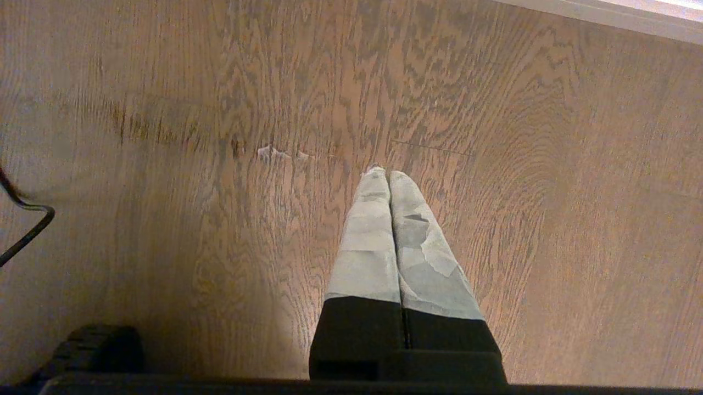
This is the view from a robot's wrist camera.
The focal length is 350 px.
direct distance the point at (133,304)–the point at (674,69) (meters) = 0.957
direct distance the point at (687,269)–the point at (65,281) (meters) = 1.060
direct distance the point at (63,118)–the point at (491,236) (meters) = 0.697
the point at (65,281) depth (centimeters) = 56.9
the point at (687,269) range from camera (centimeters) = 61.1
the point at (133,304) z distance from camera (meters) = 0.580
